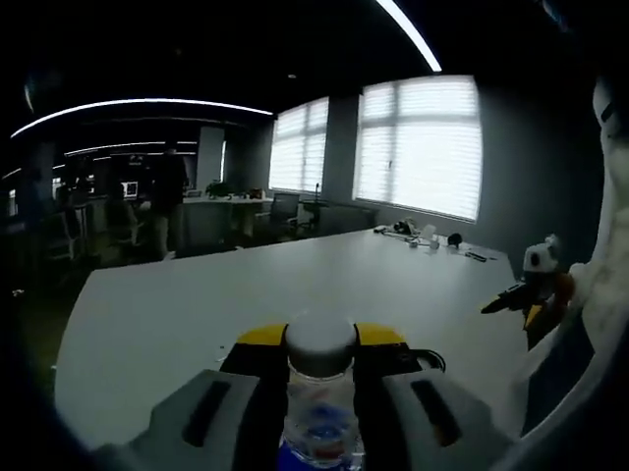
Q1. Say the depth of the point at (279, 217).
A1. 315.9 centimetres

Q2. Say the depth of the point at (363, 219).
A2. 189.2 centimetres

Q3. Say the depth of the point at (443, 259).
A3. 103.1 centimetres

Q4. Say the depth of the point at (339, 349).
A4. 8.4 centimetres

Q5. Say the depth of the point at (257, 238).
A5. 349.1 centimetres

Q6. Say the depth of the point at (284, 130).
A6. 403.4 centimetres

